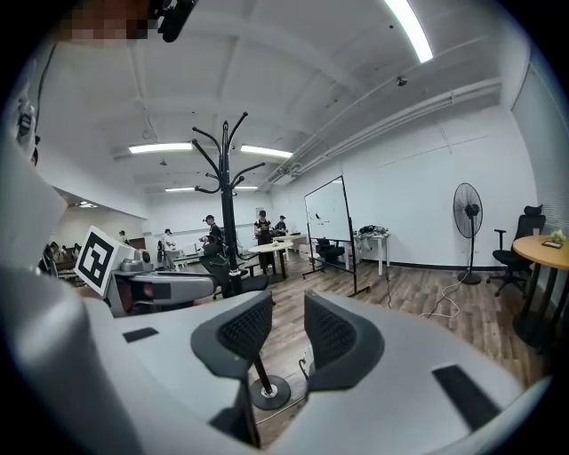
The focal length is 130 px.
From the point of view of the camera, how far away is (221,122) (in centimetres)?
234.3

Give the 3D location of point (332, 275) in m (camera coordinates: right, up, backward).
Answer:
(0.871, -1.016, -2.585)

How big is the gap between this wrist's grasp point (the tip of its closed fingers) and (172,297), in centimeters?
12.7

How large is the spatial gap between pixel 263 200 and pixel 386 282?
18.234ft

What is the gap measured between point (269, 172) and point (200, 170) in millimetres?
2568

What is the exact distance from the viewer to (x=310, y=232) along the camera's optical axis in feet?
8.909

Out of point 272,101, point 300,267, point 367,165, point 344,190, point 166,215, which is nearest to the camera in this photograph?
point 344,190

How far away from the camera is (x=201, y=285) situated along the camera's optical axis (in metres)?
0.137

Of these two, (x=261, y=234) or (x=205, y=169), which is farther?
(x=205, y=169)

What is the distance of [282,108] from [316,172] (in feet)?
6.967

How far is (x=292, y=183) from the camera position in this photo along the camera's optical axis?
16.877 feet

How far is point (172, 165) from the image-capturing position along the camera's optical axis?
311.9 cm

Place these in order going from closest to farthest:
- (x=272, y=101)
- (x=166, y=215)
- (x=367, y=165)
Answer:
(x=272, y=101) → (x=367, y=165) → (x=166, y=215)

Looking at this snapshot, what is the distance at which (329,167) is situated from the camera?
3562mm

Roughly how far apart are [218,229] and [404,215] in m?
4.007

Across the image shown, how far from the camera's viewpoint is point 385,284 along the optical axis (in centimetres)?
177.6

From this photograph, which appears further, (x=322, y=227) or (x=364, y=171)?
(x=364, y=171)

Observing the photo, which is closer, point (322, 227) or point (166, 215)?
point (322, 227)

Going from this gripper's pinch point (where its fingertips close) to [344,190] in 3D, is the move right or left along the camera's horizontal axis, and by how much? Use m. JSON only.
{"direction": "right", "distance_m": 0.736}

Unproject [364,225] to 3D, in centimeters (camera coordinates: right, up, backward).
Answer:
(174.4, 2.1, -290.9)

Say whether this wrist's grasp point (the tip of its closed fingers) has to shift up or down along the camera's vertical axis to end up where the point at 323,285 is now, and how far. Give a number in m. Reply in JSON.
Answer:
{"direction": "down", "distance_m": 1.001}

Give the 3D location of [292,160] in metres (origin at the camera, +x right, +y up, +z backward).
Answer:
(0.114, 2.051, -3.945)

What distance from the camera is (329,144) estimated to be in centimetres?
322.6

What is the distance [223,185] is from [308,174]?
420.0 cm

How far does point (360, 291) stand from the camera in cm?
165.6

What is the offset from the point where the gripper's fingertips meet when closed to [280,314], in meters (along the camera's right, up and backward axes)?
(-0.110, -1.118, -1.496)

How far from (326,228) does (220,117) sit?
10.260 ft
